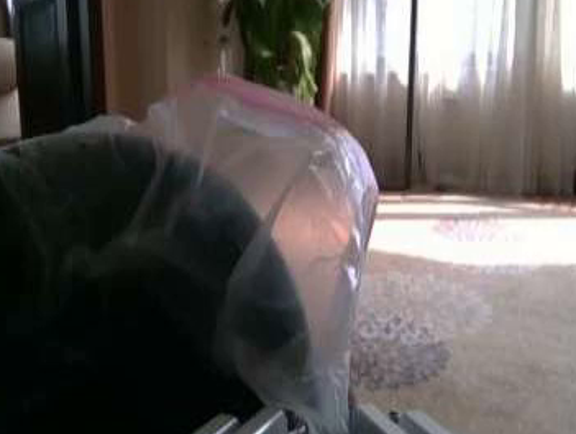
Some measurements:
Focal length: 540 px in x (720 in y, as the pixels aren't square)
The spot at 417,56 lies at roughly 2.95 m from the camera.
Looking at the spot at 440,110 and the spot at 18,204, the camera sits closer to the spot at 18,204.
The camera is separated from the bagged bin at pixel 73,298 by 0.20 m.
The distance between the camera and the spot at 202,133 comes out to 0.23 m.
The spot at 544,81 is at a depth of 2.64 m.
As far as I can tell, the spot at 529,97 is 2.66 m from the camera.
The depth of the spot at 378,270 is 1.64 m.
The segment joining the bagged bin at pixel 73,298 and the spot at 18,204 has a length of 0.03 m.
